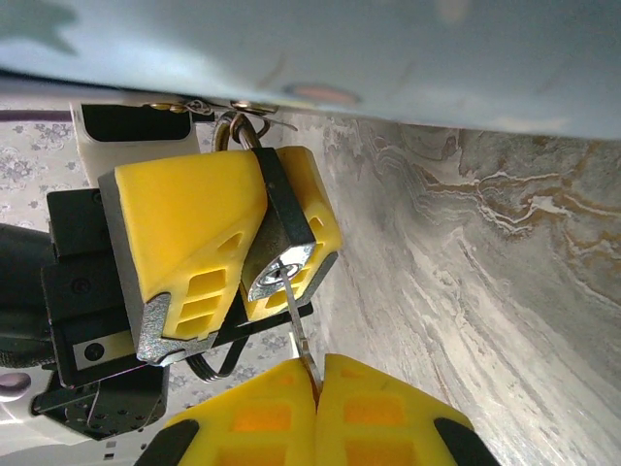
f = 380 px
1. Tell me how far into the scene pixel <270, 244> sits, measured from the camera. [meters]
0.088
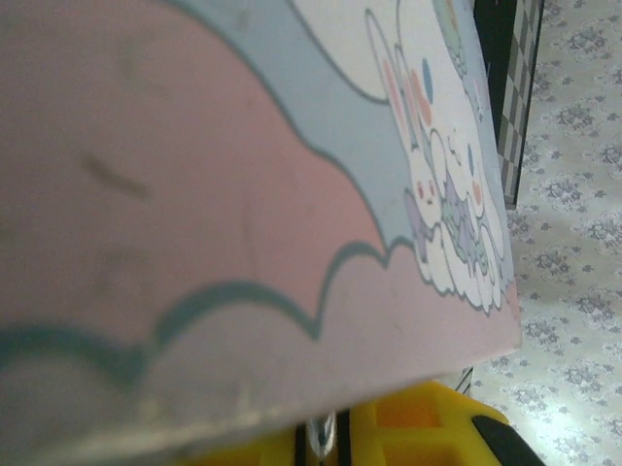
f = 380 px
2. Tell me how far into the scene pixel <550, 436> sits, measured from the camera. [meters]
0.613
